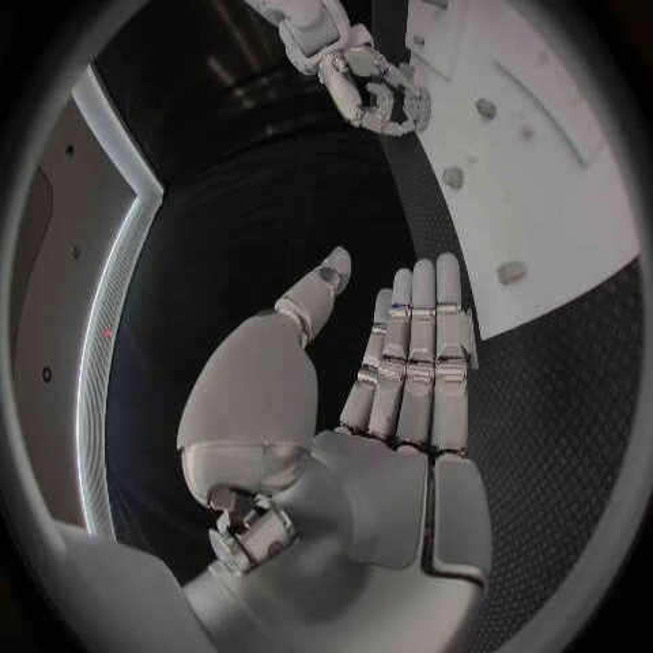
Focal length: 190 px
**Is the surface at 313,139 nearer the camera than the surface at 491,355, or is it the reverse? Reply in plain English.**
In the depth comparison of the surface at 313,139 and the surface at 491,355, the closer one is the surface at 491,355.

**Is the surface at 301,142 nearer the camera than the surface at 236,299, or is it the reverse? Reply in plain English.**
In the depth comparison of the surface at 301,142 and the surface at 236,299, the closer one is the surface at 236,299.

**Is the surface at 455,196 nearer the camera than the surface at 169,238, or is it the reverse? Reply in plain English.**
In the depth comparison of the surface at 455,196 and the surface at 169,238, the closer one is the surface at 455,196.

